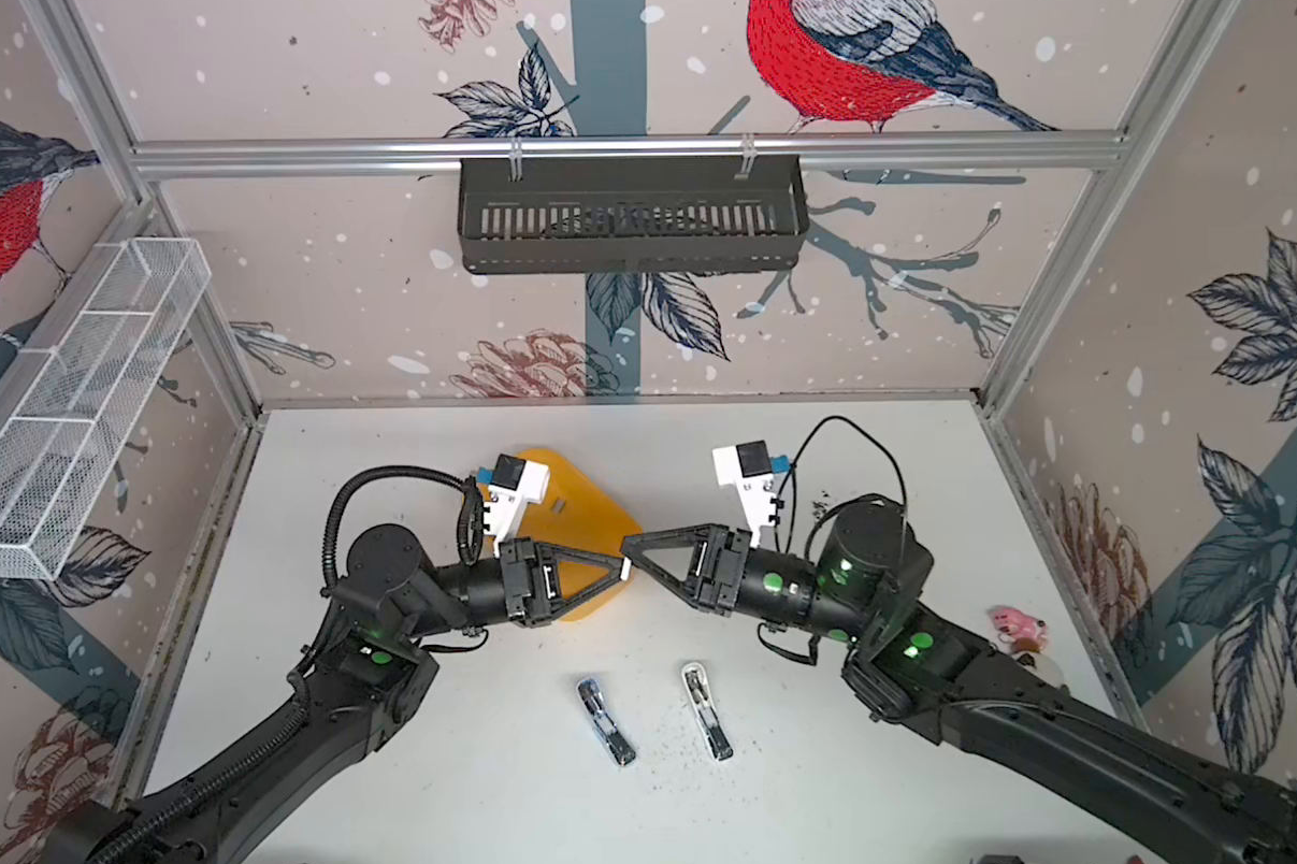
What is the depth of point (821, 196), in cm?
101.5
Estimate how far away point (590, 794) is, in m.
0.86
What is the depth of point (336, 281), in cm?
110.8
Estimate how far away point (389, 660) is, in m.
0.63
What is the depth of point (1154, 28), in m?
0.86
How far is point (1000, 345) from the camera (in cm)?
120.0
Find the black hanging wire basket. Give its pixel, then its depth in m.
(564, 215), 1.081 m
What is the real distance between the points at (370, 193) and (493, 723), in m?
0.68
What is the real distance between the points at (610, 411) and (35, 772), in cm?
86.2
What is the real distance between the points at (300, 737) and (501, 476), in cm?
26.2
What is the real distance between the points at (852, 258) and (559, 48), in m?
0.49
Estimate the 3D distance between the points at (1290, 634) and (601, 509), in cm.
73.3
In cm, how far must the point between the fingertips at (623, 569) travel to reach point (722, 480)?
11.3
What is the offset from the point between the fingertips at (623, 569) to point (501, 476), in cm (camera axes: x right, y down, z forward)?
-10.6, -7.9, 1.2
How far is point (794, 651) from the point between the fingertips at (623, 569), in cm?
15.4
